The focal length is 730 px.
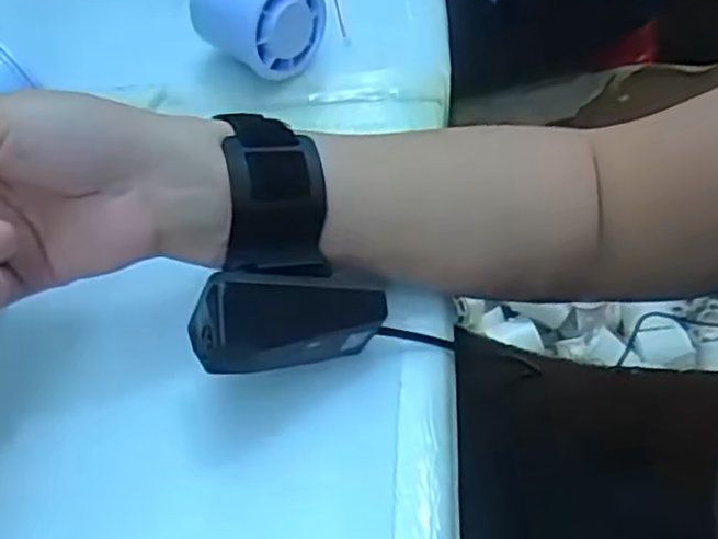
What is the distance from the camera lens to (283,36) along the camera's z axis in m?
0.390

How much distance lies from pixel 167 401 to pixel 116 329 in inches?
1.79

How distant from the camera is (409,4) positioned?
1.491 ft

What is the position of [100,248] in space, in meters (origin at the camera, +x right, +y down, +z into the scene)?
(-0.090, -0.007, 0.252)

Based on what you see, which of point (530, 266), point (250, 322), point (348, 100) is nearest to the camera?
point (250, 322)

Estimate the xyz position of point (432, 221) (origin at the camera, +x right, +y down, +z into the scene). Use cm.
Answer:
(2.9, -1.9, 30.0)

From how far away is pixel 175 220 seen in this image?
25.5cm

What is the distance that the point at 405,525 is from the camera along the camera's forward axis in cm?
25.5

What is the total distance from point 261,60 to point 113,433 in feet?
0.693

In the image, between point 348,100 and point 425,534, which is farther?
point 348,100

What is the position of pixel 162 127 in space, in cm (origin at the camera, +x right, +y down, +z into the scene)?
(-6.8, -4.9, 25.0)

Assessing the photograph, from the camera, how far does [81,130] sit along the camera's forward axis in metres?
0.235

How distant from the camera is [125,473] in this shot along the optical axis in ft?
0.879

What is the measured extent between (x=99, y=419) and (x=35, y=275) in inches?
2.43

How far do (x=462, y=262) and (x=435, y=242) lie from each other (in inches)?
0.55

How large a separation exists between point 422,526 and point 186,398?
102 mm

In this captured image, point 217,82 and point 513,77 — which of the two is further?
point 513,77

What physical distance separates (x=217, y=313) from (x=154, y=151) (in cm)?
5.9

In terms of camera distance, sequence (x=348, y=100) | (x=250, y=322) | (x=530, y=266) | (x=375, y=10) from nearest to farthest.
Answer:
(x=250, y=322)
(x=530, y=266)
(x=348, y=100)
(x=375, y=10)

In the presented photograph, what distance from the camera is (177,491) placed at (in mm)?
262

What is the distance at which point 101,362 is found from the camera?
0.301 metres

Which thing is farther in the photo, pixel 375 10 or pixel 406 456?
pixel 375 10

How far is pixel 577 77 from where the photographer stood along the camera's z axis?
0.920 m
